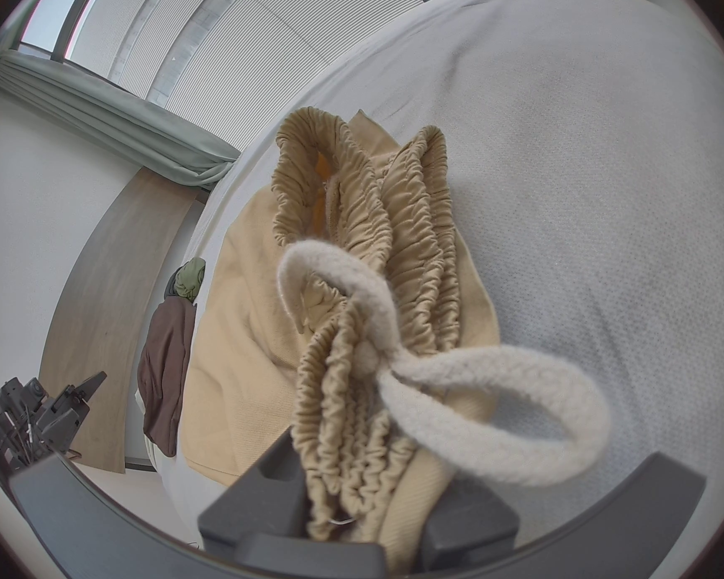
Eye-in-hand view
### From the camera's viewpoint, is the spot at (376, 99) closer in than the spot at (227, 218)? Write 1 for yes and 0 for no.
1

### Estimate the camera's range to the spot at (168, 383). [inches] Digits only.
12

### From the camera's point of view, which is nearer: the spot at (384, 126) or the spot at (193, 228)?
spot at (384, 126)

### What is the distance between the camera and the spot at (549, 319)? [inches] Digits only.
2

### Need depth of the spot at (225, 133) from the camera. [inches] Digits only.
36

